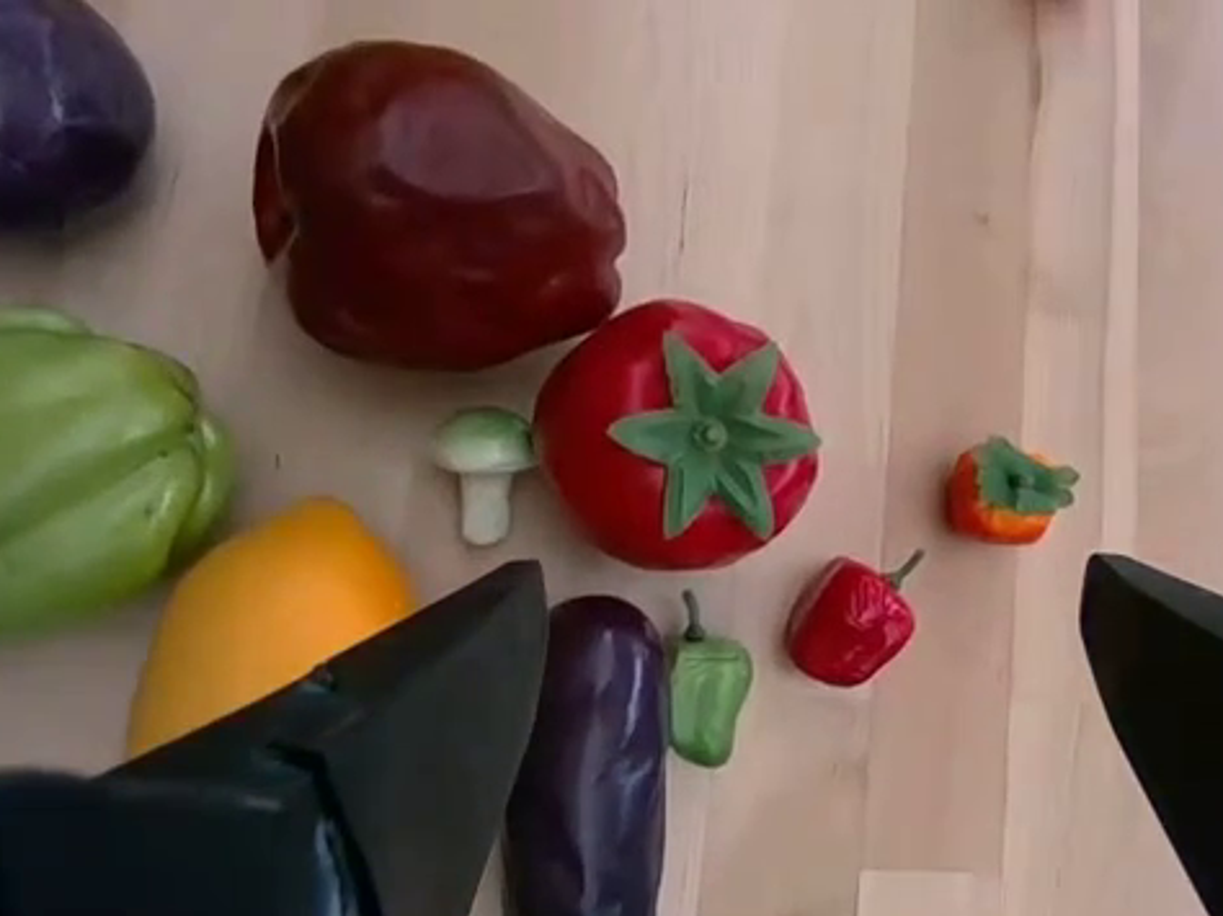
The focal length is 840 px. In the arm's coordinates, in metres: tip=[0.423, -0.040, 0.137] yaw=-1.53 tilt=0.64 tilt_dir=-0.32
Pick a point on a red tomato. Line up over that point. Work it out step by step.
Red tomato: at (677, 432)
Spot straight below the gripper: (657, 639)
Offset right in the picture ≈ -0.001 m
Offset up in the picture ≈ 0.044 m
Picture right, in the arm's axes = (cos(yaw), sin(yaw)) = (cos(-1.53), sin(-1.53)) = (0.041, -0.999)
Picture up, in the arm's axes = (-sin(yaw), cos(yaw)) = (0.999, 0.041)
Move = offset right * picture right + offset up * picture up = -0.001 * (0.041, -0.999) + 0.044 * (0.999, 0.041) = (0.044, 0.003) m
Goal = tip + move = (0.423, -0.040) + (0.044, 0.003) = (0.467, -0.037) m
Distance to move = sqrt(0.044^2 + 0.003^2) = 0.044 m
Lined up before the move (within 0.02 m)? 0.044 >= 0.02, so no
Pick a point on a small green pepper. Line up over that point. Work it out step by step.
Small green pepper: at (705, 697)
Spot straight below the gripper: (657, 639)
Offset right in the picture ≈ 0.015 m
Offset up in the picture ≈ -0.015 m
Picture right, in the arm's axes = (cos(yaw), sin(yaw)) = (cos(-1.53), sin(-1.53)) = (0.041, -0.999)
Picture up, in the arm's axes = (-sin(yaw), cos(yaw)) = (0.999, 0.041)
Move = offset right * picture right + offset up * picture up = 0.015 * (0.041, -0.999) + (-0.015) * (0.999, 0.041) = (-0.014, -0.016) m
Goal = tip + move = (0.423, -0.040) + (-0.014, -0.016) = (0.409, -0.056) m
Distance to move = sqrt((-0.014)^2 + (-0.016)^2) = 0.021 m
Lined up before the move (within 0.02 m)? 0.021 >= 0.02, so no
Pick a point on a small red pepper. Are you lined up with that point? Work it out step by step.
Small red pepper: at (852, 620)
Spot straight below the gripper: (657, 639)
Offset right in the picture ≈ 0.057 m
Offset up in the picture ≈ 0.006 m
Picture right, in the arm's axes = (cos(yaw), sin(yaw)) = (cos(-1.53), sin(-1.53)) = (0.041, -0.999)
Picture up, in the arm's axes = (-sin(yaw), cos(yaw)) = (0.999, 0.041)
Move = offset right * picture right + offset up * picture up = 0.057 * (0.041, -0.999) + 0.006 * (0.999, 0.041) = (0.008, -0.057) m
Goal = tip + move = (0.423, -0.040) + (0.008, -0.057) = (0.431, -0.097) m
Distance to move = sqrt(0.008^2 + (-0.057)^2) = 0.058 m
Lined up (within 0.02 m)? 0.058 >= 0.02, so no
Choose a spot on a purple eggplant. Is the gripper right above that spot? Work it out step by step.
Purple eggplant: at (586, 765)
Spot straight below the gripper: (657, 639)
Offset right in the picture ≈ -0.016 m
Offset up in the picture ≈ -0.028 m
Picture right, in the arm's axes = (cos(yaw), sin(yaw)) = (cos(-1.53), sin(-1.53)) = (0.041, -0.999)
Picture up, in the arm's axes = (-sin(yaw), cos(yaw)) = (0.999, 0.041)
Move = offset right * picture right + offset up * picture up = -0.016 * (0.041, -0.999) + (-0.028) * (0.999, 0.041) = (-0.029, 0.015) m
Goal = tip + move = (0.423, -0.040) + (-0.029, 0.015) = (0.394, -0.025) m
Distance to move = sqrt((-0.029)^2 + 0.015^2) = 0.033 m
Lined up (within 0.02 m)? 0.033 >= 0.02, so no
